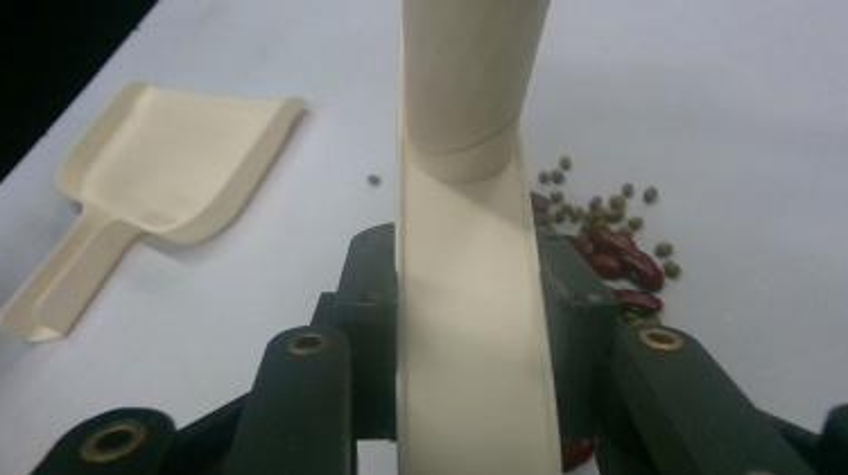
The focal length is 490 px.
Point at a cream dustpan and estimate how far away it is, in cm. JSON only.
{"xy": [161, 168], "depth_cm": 30.9}
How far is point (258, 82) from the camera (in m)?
0.314
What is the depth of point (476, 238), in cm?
8.9
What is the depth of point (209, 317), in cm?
23.3
